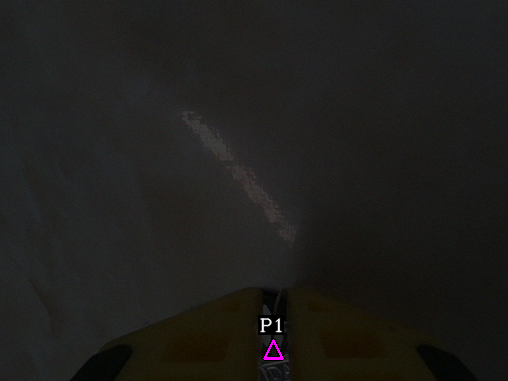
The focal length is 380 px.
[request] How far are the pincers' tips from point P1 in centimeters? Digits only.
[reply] 2.0
